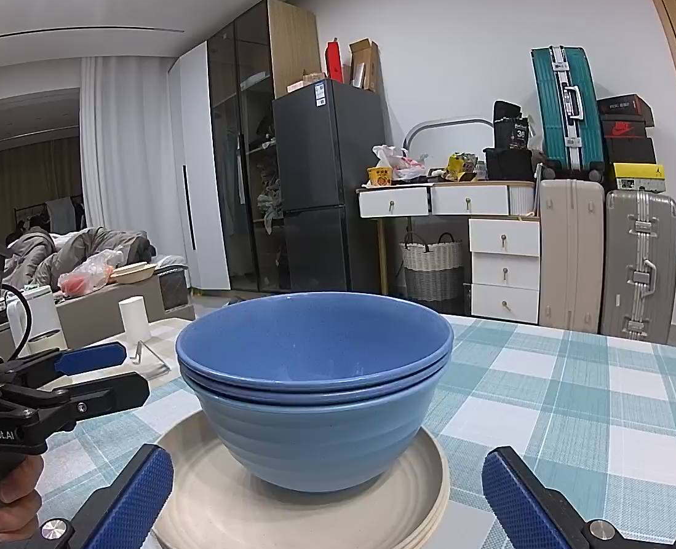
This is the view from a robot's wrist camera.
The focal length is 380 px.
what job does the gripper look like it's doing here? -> It looks like it's stacking or unstacking tableware on the table.
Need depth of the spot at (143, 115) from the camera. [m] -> 3.39
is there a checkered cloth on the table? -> Yes, the table has a checkered cloth on it.
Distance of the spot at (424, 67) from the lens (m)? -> 2.38
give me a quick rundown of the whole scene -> Nested blue bowls sit on cream plates on a checkered tablecloth, with gripper jaws at the bottom edge and another gripper held at the left. Behind the table are a dark fridge, a white desk with drawers and clutter on top, and several suitcases. A couch or bed with rumpled grey bedding is off to the left.
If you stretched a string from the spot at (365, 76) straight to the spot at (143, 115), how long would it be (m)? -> 2.37
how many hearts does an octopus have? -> An octopus has three hearts.
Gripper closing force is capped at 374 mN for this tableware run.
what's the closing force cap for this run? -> The closing force is capped at 374 mN.
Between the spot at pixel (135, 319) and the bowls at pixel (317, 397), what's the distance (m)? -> 1.03
